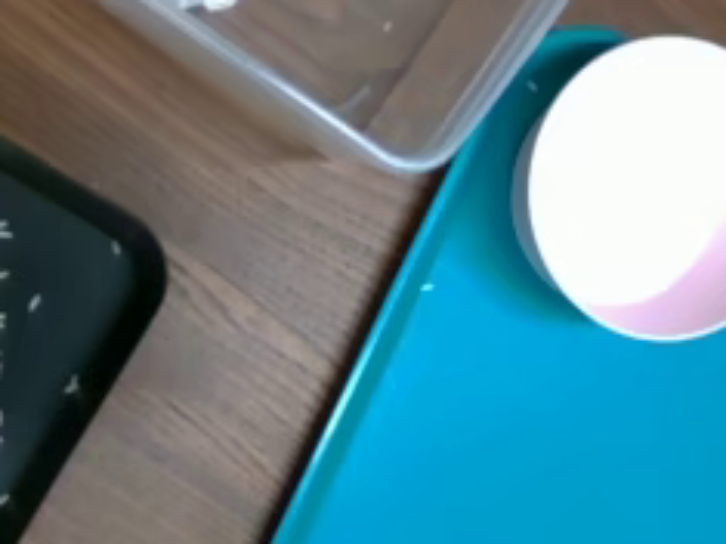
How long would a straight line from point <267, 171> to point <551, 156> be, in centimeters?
11.9 centimeters.
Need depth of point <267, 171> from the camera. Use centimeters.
42.1 centimeters.
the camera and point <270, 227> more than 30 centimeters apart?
Yep.
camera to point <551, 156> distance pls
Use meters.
0.435 meters.
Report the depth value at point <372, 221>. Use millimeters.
433 millimeters.
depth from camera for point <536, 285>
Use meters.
0.453 meters.
